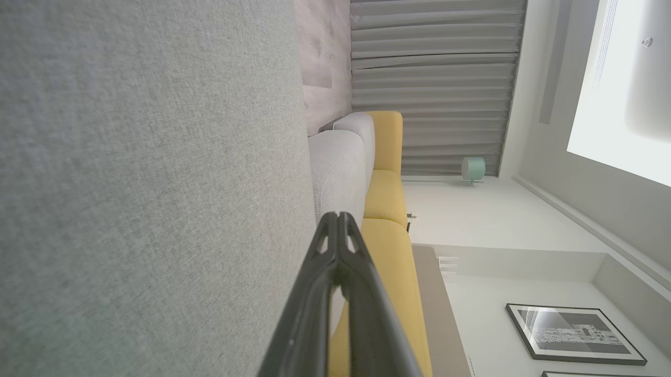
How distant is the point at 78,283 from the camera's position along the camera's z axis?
93 mm

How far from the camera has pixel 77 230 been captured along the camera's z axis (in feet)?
0.303

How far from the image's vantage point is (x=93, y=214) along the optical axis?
94mm
